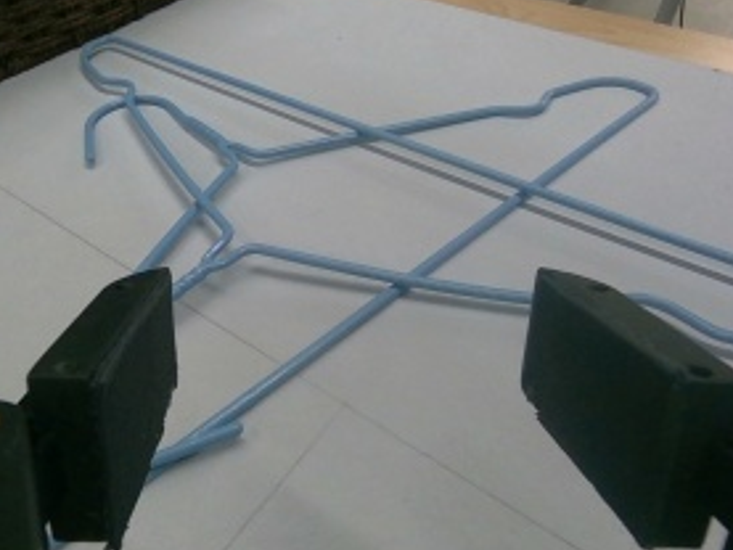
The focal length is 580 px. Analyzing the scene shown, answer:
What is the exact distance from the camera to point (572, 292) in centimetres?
9.5

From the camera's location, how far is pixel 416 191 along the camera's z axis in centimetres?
26.1

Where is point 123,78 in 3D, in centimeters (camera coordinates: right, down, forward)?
(-14.3, -11.6, 32.4)

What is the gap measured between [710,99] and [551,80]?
0.079m

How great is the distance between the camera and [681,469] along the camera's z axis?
0.074 m

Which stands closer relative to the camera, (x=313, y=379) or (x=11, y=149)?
(x=313, y=379)

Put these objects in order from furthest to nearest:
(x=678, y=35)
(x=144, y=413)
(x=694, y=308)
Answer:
(x=678, y=35) > (x=694, y=308) > (x=144, y=413)

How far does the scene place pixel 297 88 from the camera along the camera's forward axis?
12.58 inches

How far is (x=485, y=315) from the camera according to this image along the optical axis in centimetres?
21.3

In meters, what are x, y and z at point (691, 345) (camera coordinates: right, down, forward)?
(0.042, 0.009, 0.080)

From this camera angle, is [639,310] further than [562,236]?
No

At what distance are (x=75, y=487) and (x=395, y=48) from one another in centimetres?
33.6

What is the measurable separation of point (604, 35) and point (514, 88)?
0.140 m

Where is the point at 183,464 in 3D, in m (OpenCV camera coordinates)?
(-0.055, 0.057, 0.167)

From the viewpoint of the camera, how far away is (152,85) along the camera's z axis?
319mm

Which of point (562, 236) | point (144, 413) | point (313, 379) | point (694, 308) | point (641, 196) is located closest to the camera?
point (144, 413)

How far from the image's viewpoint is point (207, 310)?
0.207 m

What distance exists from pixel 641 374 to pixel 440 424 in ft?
0.361

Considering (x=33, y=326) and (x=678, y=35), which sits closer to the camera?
(x=33, y=326)

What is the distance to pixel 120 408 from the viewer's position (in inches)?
2.72

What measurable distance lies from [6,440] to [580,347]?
0.253 feet

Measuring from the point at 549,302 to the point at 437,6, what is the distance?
0.358 metres

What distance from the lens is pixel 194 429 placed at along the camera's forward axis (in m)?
0.175
